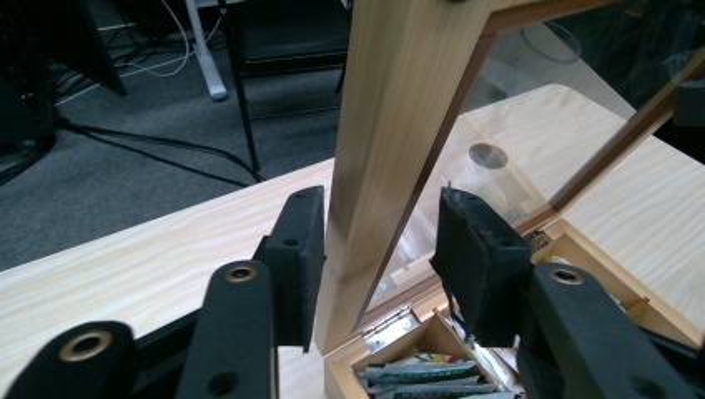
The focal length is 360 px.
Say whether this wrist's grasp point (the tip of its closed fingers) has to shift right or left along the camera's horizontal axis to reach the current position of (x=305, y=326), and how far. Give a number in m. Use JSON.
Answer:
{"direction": "left", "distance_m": 0.021}

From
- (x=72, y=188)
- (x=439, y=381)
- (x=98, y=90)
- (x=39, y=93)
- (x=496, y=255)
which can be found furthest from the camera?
(x=98, y=90)

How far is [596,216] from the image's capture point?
40.2 centimetres

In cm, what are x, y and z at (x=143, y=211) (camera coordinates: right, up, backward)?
(-66.5, -4.3, -115.3)

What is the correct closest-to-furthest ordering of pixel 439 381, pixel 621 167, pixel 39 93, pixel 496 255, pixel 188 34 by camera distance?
pixel 496 255
pixel 439 381
pixel 621 167
pixel 39 93
pixel 188 34

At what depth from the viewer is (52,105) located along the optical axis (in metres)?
1.421

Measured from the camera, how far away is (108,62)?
126.1 cm

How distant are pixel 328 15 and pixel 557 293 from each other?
131.9 cm

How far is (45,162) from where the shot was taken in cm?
126.7

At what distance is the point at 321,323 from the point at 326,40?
3.466ft

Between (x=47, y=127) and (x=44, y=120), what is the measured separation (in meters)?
0.026

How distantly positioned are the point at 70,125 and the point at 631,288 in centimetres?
174.6

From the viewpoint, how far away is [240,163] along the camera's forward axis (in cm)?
132.1

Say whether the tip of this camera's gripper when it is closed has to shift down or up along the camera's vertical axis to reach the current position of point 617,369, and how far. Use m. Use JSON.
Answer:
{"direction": "down", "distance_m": 0.016}

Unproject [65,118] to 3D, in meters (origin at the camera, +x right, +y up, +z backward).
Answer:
(-1.126, 0.315, -1.410)

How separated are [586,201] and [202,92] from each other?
5.195 ft

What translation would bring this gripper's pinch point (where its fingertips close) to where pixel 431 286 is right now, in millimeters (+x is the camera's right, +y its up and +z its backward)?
(43, -52, -126)

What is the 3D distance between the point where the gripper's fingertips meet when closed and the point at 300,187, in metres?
0.309

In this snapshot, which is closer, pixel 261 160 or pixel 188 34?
pixel 261 160

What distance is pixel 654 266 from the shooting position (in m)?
0.360

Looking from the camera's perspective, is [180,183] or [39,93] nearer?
[180,183]

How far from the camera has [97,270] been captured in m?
0.330

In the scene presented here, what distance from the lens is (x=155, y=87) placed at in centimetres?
160.9

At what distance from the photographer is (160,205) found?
46.25 inches

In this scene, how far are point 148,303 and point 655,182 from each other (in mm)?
582

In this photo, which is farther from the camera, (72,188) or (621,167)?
(72,188)

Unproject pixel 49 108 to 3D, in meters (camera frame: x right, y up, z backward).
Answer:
(-1.115, 0.332, -1.321)
